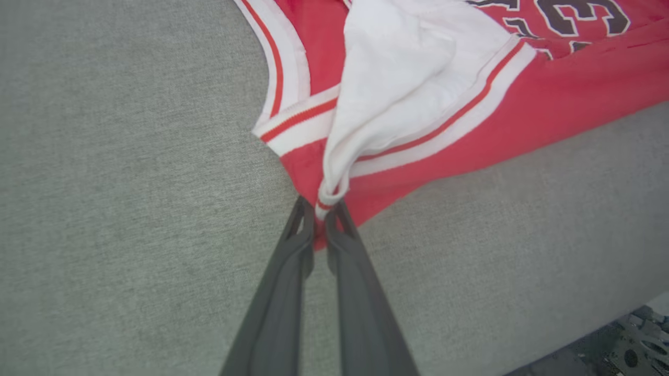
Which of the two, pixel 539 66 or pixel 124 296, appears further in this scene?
pixel 539 66

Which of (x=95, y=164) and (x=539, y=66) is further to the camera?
(x=539, y=66)

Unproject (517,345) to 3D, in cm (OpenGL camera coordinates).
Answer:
(11.5, -10.7, -15.5)

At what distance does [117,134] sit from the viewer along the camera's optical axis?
0.487 feet

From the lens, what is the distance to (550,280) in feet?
0.525

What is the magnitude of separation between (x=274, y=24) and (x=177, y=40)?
0.211 ft

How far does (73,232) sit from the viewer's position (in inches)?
5.35

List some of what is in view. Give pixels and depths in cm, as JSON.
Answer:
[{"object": "dark floor", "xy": [601, 360], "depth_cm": 34.6}]

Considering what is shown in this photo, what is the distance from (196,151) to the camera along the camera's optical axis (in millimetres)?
149

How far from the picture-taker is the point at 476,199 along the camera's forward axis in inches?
6.23

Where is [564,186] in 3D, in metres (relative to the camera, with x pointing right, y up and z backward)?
(0.153, -0.007, -0.166)

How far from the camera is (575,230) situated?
0.539 ft

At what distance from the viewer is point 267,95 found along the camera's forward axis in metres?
0.158

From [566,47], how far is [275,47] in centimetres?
20.5

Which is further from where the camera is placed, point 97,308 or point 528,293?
point 528,293

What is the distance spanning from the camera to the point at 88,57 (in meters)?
0.160

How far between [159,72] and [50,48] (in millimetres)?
85

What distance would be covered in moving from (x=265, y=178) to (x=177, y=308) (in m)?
0.084
